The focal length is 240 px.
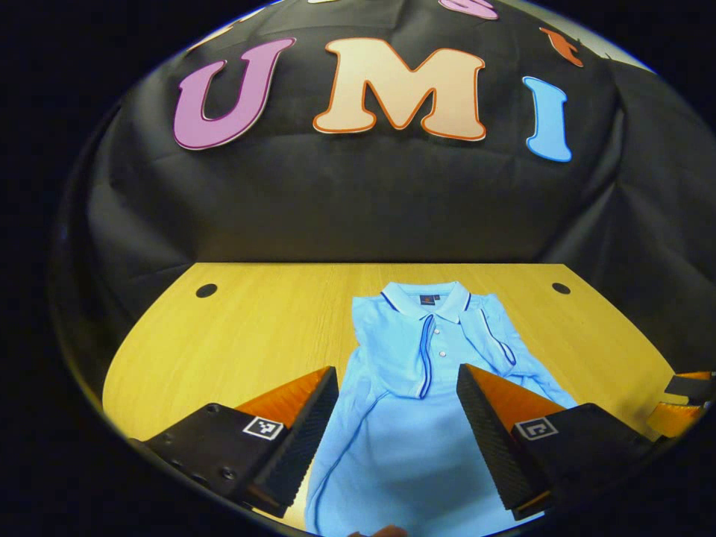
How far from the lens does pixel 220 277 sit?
1.643 feet

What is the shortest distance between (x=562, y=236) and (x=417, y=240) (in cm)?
43.5

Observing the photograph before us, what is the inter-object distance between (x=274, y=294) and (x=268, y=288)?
0.03 m

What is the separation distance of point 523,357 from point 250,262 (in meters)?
0.59

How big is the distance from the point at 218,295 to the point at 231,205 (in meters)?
0.22

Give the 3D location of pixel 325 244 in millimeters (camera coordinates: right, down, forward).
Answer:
(-72, -60, 516)

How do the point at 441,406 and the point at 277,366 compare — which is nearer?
the point at 441,406

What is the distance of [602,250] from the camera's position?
1.581ft

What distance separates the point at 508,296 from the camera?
39.8cm

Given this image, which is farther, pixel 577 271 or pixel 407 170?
pixel 577 271

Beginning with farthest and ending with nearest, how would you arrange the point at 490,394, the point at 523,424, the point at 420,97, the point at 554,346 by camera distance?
the point at 420,97, the point at 554,346, the point at 490,394, the point at 523,424

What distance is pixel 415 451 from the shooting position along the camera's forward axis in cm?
16.6

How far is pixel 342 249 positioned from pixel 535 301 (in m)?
0.43

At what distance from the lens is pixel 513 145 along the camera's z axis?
0.36 m

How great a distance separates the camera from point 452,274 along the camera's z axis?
0.49 meters

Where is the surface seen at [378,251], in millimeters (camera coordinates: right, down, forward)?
(45, -42, 523)

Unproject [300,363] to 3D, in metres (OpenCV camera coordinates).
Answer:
(-0.083, 0.143, 0.292)

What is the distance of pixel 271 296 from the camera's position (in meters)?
0.43

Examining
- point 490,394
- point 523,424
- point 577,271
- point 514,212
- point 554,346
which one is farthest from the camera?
point 577,271

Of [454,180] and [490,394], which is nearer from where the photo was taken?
[490,394]

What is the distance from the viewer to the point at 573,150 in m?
0.33

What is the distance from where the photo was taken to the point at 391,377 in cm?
25.5

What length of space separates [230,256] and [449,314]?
51.9 cm
